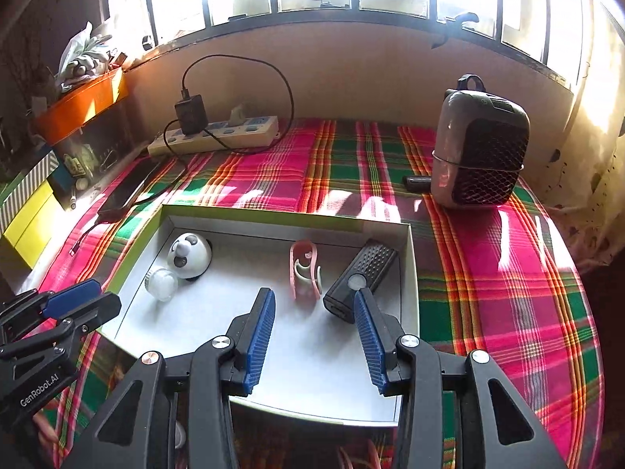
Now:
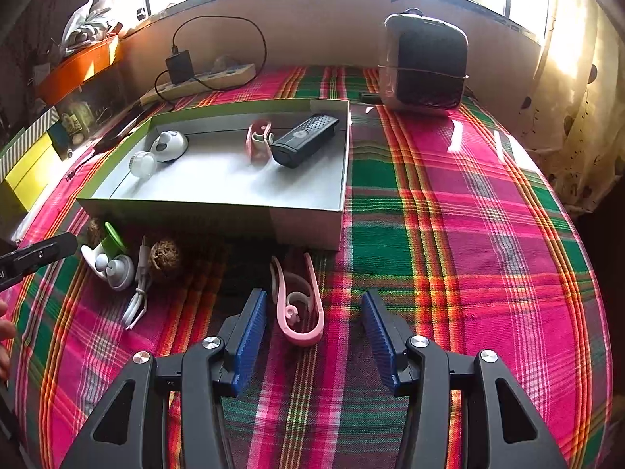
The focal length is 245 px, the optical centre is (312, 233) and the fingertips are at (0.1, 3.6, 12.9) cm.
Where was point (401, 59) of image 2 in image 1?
[464, 154]
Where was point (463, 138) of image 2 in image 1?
[511, 242]
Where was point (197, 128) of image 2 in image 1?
[220, 228]
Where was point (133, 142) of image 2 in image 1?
[145, 239]
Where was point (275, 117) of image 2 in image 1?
[319, 234]
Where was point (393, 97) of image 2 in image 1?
[447, 195]
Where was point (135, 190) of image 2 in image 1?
[155, 316]
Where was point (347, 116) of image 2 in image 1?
[406, 244]
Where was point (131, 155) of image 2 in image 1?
[146, 267]
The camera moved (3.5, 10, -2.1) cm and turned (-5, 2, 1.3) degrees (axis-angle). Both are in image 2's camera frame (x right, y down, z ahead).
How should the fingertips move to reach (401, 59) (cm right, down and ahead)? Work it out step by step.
Match in image 1: (464, 154)
Lens distortion: too large to triangulate
Estimated depth ≈ 20.7 cm
Right of the camera ≈ 9.8 cm
Down from the camera ≈ -19.3 cm
Offset = (right, down, depth) - fingertips = (9.8, -19.3, 20.7) - (0.1, 3.6, 12.9) = (9.7, -22.9, 7.8) cm
Between the fingers? no
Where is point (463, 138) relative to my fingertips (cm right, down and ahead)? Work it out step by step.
Match in image 1: (511, 242)
Lens distortion: too large to triangulate
Estimated depth ≈ 23.7 cm
Right of the camera ≈ 18.2 cm
Down from the camera ≈ -11.4 cm
Offset = (right, down, depth) - fingertips = (18.2, -11.4, 23.7) - (0.1, 3.6, 12.9) = (18.1, -15.0, 10.8) cm
Between the fingers? no
